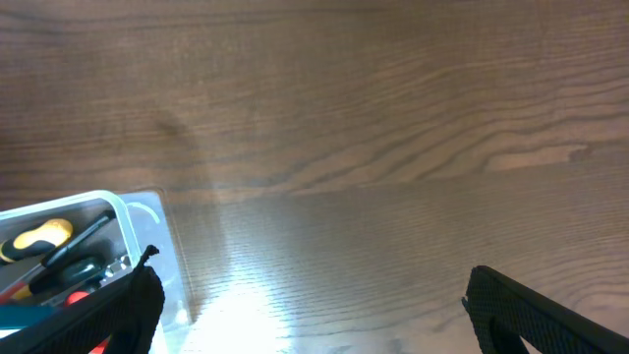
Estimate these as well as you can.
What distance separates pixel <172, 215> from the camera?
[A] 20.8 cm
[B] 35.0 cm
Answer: [B]
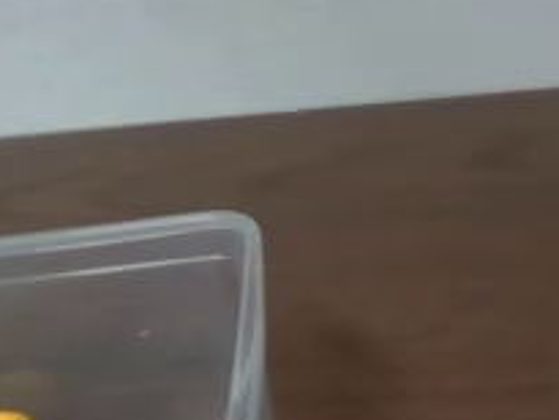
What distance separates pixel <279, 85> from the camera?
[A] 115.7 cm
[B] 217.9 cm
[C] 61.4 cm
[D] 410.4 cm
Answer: [C]
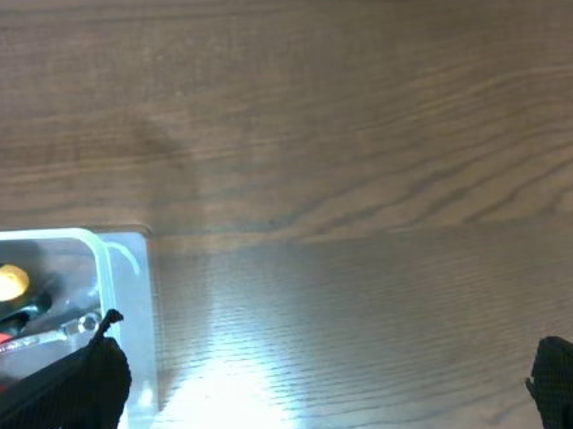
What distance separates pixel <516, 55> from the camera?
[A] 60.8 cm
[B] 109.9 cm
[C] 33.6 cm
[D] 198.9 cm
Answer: [C]
